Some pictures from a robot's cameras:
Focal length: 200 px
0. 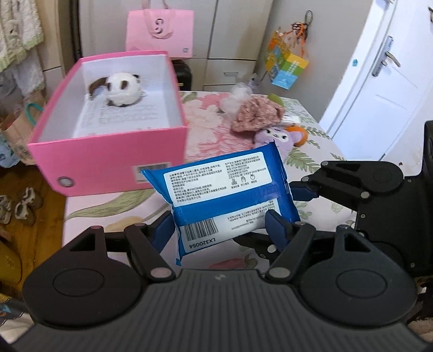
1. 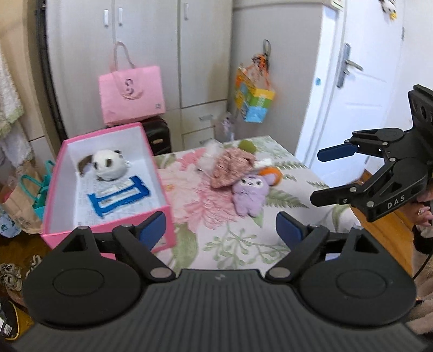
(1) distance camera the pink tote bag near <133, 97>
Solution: That's 719 mm.
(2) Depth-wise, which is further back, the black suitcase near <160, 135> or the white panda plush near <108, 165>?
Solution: Farther: the black suitcase
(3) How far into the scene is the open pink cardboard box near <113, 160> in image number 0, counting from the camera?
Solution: Its depth is about 173 mm.
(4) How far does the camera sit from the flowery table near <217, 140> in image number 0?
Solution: Roughly 312 mm.
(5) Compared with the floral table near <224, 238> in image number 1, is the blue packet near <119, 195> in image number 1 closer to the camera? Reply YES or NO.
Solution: NO
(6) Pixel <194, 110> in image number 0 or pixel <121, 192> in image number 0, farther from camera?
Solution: Pixel <194, 110> in image number 0 is further.
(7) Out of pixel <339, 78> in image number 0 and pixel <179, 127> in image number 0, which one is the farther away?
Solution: pixel <339, 78> in image number 0
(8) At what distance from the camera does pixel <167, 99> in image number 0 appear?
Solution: Around 310 mm.
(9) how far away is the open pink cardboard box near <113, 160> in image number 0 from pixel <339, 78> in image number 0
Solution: I'd say 689 mm.
